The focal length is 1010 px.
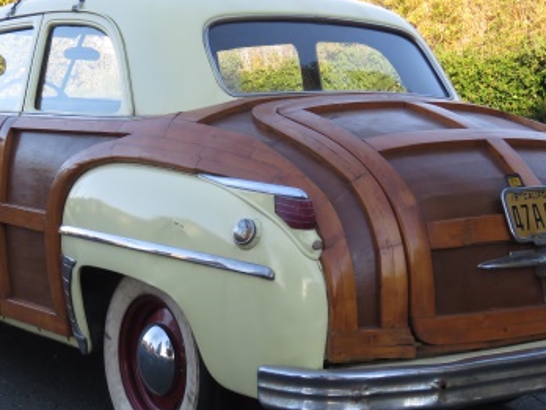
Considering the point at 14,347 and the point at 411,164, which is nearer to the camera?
the point at 411,164

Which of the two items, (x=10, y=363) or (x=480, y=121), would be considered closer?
(x=480, y=121)

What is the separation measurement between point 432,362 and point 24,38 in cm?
275

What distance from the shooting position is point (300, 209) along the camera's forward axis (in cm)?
316

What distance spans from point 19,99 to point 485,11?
15.3 meters

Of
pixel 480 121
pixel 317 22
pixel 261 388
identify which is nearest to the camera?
pixel 261 388

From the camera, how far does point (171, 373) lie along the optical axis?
3659 millimetres

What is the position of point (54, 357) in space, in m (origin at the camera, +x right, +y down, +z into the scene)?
(-1.12, 0.78, 5.22)

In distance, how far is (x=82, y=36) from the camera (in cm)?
447

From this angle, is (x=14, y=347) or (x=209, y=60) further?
(x=14, y=347)

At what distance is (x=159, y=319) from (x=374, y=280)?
0.94 m

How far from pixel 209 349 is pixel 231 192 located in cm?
52

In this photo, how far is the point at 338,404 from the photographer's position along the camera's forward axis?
9.90 ft

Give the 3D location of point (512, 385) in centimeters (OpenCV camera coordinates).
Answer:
(74, 56, 317)

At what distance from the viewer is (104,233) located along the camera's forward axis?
12.3 feet

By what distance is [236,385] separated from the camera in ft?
10.7

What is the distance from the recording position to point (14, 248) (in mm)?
4379

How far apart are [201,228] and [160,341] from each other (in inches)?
22.2

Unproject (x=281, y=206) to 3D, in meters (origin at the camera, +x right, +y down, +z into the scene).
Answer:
(0.03, 0.00, 3.19)

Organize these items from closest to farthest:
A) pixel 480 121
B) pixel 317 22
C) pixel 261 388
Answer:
pixel 261 388 → pixel 480 121 → pixel 317 22

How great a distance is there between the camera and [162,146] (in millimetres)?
3651

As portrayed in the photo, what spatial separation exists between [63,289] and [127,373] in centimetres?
43

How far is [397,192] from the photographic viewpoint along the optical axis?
10.6ft
